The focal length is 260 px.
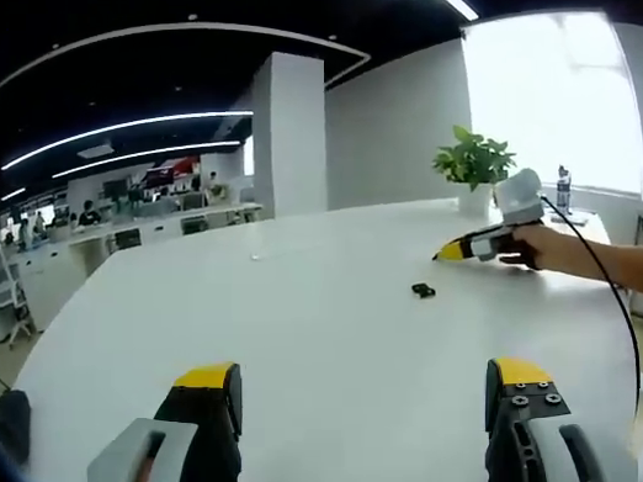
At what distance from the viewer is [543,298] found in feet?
0.745

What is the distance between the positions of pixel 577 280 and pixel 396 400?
13.56 inches

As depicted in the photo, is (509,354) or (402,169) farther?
(402,169)

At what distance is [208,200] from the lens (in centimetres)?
376.5

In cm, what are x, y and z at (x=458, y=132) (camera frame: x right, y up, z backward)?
(58.8, 48.2, -95.6)

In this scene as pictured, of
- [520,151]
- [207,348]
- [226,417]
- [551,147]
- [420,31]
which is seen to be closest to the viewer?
[226,417]

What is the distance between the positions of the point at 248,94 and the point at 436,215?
13.113 ft

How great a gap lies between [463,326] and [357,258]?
263mm

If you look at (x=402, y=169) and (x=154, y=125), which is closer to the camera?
(x=402, y=169)

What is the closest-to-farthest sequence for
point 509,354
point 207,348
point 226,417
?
point 226,417, point 509,354, point 207,348

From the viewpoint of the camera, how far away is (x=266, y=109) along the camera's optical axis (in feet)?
8.883

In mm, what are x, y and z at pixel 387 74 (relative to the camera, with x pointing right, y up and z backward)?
(783, 2159, -2797)

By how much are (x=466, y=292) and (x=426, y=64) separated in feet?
9.953

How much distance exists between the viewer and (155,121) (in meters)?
3.748

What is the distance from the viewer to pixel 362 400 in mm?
157

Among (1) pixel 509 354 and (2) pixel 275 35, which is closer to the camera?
(1) pixel 509 354

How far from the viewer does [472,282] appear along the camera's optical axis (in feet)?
1.016

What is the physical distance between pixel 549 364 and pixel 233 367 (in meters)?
0.229

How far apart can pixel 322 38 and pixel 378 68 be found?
3.116ft

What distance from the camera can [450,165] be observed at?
3.190 feet

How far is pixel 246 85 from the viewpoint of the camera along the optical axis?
11.389 feet

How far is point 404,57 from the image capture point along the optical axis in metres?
2.499

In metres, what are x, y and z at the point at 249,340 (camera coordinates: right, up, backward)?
(-0.074, -0.099, -0.242)
